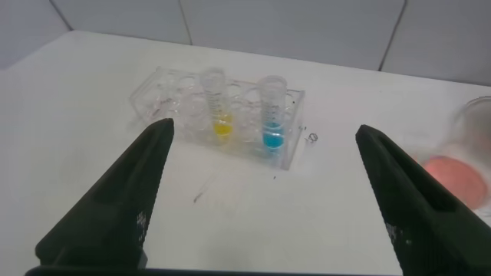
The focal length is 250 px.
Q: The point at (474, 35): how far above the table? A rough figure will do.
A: The point at (474, 35) is 8cm above the table.
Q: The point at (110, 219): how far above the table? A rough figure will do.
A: The point at (110, 219) is 23cm above the table.
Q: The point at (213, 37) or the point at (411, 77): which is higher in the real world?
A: The one that's higher is the point at (213, 37).
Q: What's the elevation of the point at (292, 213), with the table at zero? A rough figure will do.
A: Measured up from the table, the point at (292, 213) is at 0cm.
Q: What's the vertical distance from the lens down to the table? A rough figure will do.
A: The lens's height over the table is 30cm.
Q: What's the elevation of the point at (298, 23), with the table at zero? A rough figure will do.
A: Measured up from the table, the point at (298, 23) is at 7cm.
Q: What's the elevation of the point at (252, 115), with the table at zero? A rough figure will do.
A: Measured up from the table, the point at (252, 115) is at 5cm.
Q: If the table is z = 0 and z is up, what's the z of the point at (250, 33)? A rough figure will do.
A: Relative to the table, the height of the point at (250, 33) is 4cm.
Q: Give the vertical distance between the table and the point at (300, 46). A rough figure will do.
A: Relative to the table, the height of the point at (300, 46) is 3cm.
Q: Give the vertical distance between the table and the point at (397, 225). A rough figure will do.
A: The point at (397, 225) is 20cm above the table.
